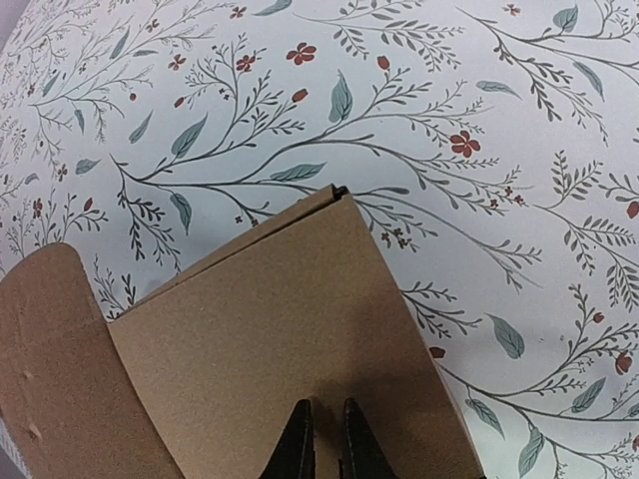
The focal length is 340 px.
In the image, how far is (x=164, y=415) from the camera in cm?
10.3

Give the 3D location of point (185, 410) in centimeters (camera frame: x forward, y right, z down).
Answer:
(10.2, -4.7, 6.0)

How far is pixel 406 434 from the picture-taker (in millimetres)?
88

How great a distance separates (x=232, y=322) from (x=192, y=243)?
94 mm

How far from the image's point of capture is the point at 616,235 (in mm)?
127

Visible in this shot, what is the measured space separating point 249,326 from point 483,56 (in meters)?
0.175

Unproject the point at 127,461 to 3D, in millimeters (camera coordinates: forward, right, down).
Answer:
(95, -74, 85)

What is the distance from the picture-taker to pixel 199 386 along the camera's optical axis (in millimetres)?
101

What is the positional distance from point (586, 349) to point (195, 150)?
0.783 feet

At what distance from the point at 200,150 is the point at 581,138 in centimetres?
21.2

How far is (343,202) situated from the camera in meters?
0.099

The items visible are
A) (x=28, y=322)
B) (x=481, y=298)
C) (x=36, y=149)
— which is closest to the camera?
(x=28, y=322)

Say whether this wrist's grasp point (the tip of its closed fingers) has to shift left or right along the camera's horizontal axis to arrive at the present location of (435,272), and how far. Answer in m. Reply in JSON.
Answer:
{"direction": "right", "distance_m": 0.051}

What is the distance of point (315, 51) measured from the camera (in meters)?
0.176

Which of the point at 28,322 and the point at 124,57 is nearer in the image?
the point at 28,322

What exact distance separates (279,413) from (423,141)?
134mm

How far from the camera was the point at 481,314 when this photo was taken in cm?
14.2

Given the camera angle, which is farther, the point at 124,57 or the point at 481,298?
the point at 124,57

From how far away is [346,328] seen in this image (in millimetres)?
95

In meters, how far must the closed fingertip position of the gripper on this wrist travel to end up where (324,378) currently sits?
0.011

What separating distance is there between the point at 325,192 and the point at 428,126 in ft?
0.282

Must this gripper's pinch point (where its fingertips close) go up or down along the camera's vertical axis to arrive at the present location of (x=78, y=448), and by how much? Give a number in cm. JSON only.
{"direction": "down", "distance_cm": 2.9}

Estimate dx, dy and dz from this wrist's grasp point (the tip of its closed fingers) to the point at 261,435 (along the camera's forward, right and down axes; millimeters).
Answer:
(3, -21, 11)

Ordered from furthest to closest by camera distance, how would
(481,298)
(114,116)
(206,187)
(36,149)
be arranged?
(36,149) > (114,116) > (206,187) > (481,298)

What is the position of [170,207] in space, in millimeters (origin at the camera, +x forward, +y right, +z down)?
(187, -89, -18)

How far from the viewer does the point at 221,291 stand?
0.336ft

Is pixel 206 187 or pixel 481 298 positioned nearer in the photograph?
pixel 481 298
